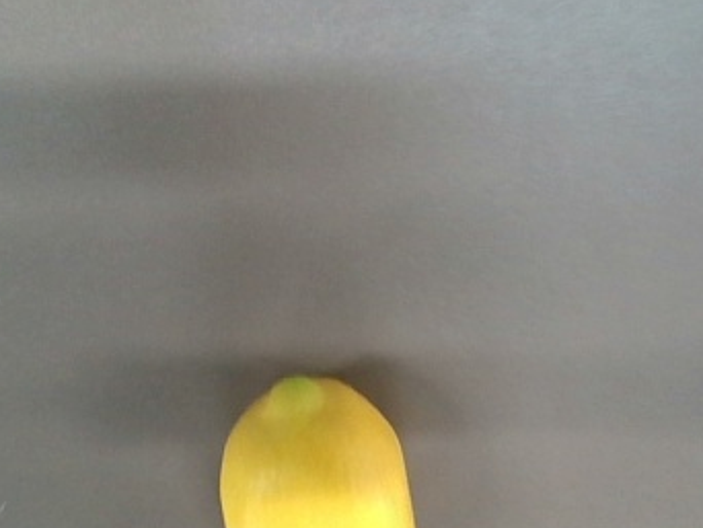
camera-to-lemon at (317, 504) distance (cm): 23.6
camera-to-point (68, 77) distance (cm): 25.8
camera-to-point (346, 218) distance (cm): 26.5
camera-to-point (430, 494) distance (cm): 28.9
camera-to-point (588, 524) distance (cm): 28.9
